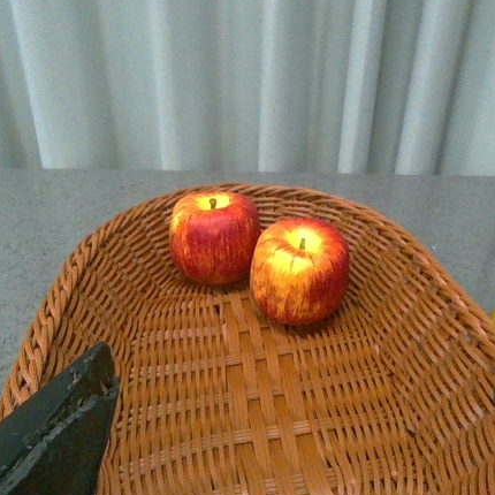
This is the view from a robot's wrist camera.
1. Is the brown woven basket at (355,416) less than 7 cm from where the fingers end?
no
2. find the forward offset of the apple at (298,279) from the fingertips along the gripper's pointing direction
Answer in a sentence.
Depth-wise, along the approach, the apple at (298,279) lies in front of the fingers by 16.0 cm.
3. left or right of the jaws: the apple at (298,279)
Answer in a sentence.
To center on the apple at (298,279), the arm must translate right.
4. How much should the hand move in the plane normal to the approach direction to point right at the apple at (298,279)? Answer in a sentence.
To line the gripper up with the apple at (298,279) in its own frame, it should move 1.8 cm right and 8.8 cm down.
